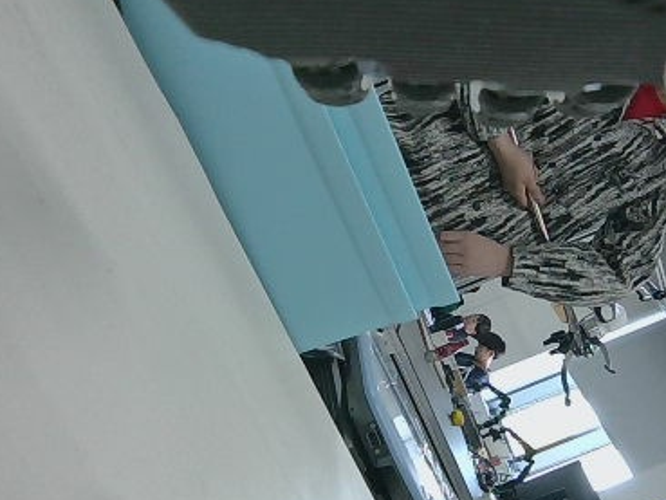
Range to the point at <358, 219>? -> about 55.5 cm
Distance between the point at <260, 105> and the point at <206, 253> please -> about 11.1 cm
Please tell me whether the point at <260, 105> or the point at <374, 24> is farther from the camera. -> the point at <260, 105>
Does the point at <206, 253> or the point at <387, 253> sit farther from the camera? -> the point at <387, 253>
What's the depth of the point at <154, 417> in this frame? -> about 31.2 cm
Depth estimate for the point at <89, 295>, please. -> about 30.4 cm
